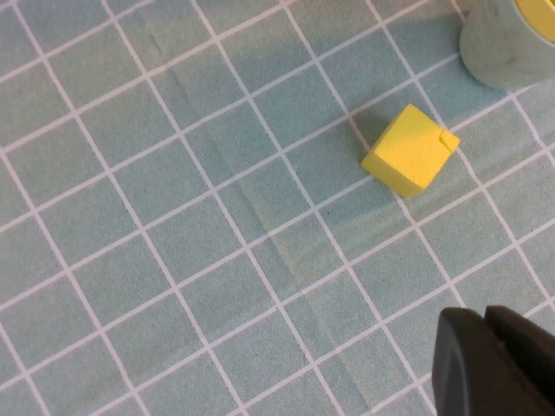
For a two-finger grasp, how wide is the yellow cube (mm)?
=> 37
